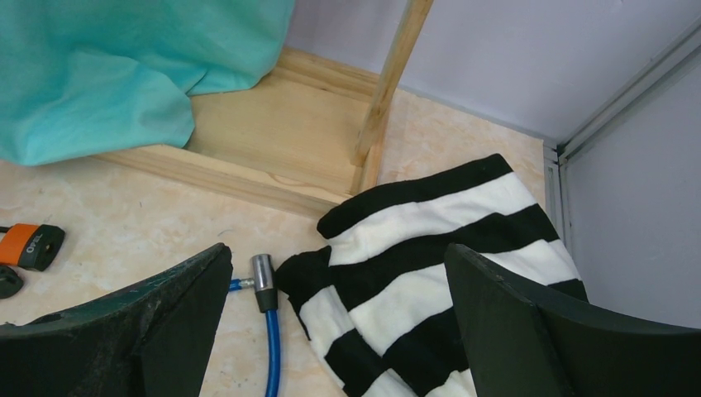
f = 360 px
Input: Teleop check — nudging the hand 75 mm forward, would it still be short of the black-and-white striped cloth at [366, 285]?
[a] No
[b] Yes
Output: b
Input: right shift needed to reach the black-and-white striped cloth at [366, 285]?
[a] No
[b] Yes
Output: b
